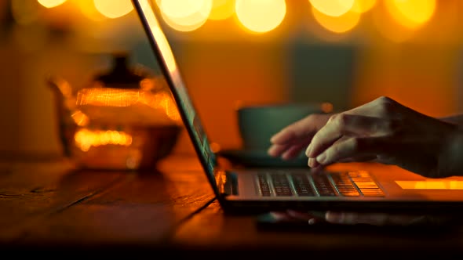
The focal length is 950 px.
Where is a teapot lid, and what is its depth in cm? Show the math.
Position in the image: (121, 74)
Edges: (95, 75), (147, 74)
Apparent size = sqrt((147 - 95)^2 + (75 - 74)^2) = 52 px
Physical size: about 5.6 cm
Distance = focal length * physical size / apparent size = 950 * 5.6 / 52 = 102.3 cm
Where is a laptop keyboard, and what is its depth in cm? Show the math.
Position in the image: (318, 185)
Edges: (257, 182), (382, 191)
Apparent size = sqrt((382 - 257)^2 + (191 - 182)^2) = 125 px
Physical size: about 11.1 cm
Distance = focal length * physical size / apparent size = 950 * 11.1 / 125 = 84.4 cm
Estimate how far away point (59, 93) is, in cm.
104.4
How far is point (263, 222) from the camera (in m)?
0.67
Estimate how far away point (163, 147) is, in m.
1.05
